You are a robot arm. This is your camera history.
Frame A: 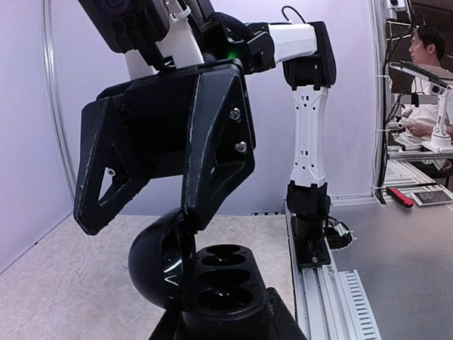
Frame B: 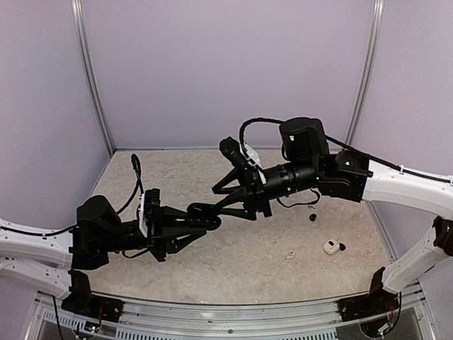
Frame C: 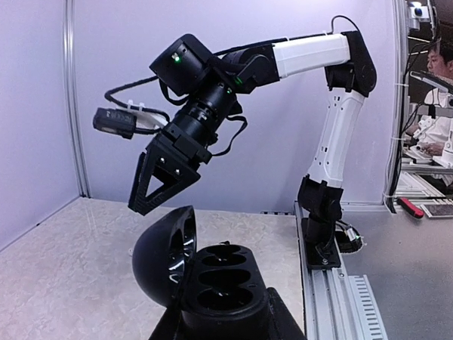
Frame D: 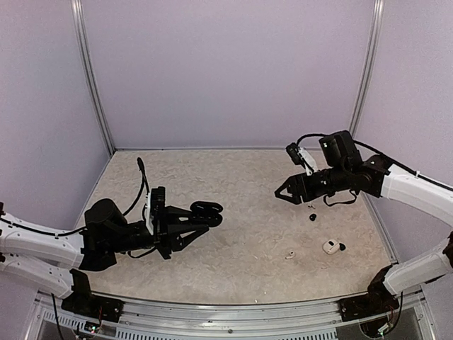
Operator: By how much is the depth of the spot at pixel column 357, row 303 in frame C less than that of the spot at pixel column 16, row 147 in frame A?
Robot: 240 millimetres
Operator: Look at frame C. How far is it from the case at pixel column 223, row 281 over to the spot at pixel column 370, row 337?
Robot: About 373 millimetres
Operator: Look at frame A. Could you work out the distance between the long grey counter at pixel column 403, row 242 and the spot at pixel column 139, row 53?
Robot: About 632 millimetres
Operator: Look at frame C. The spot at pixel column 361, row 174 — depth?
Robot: About 718 millimetres
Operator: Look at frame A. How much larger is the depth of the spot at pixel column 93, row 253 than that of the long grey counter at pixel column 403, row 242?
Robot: About 91 millimetres
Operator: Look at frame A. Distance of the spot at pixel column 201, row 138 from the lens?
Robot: About 111 millimetres
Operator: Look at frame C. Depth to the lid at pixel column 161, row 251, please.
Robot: About 90 millimetres
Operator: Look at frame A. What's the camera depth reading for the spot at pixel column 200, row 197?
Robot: About 102 millimetres
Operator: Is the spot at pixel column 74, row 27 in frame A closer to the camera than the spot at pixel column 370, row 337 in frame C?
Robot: No
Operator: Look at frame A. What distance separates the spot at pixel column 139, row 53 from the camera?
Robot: About 153 millimetres
